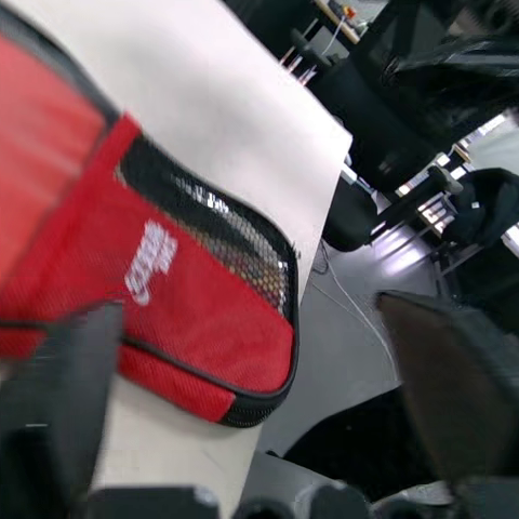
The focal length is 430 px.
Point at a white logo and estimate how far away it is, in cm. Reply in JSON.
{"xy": [157, 249], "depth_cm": 18.6}
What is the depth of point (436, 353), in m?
0.083
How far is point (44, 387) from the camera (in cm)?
6.9
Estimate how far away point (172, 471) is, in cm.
14.9
